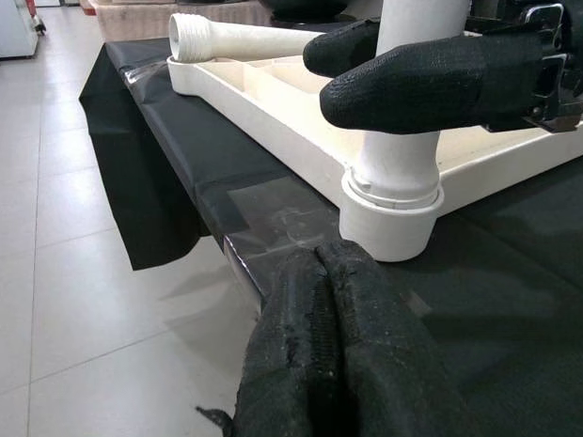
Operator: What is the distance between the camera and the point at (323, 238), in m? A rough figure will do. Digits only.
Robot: 0.22
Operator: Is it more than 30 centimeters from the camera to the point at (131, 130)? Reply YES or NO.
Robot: YES
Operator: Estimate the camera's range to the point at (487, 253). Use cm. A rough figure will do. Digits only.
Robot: 20
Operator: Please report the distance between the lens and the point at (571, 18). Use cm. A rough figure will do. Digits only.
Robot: 11
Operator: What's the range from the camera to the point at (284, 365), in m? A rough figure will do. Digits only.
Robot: 0.06
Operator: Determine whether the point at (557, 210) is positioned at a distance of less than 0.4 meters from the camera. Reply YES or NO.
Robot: YES
